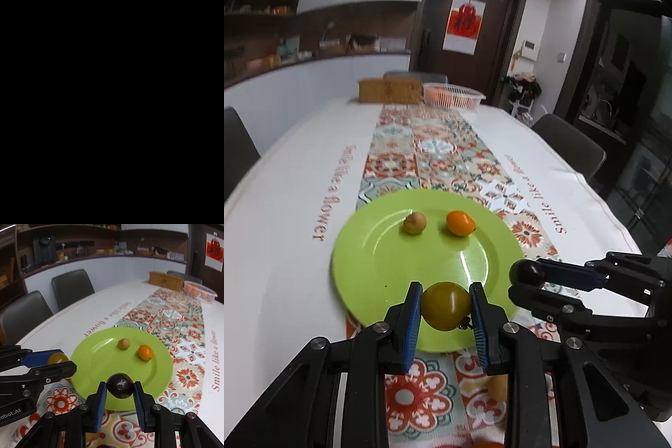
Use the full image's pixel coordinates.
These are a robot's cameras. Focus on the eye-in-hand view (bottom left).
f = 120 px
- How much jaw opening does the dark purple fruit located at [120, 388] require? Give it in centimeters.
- 3 centimetres, roughly.
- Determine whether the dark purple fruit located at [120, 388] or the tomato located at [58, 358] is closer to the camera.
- The dark purple fruit, I think.
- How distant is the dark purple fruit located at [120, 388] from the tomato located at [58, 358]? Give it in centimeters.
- Roughly 8 centimetres in a straight line.
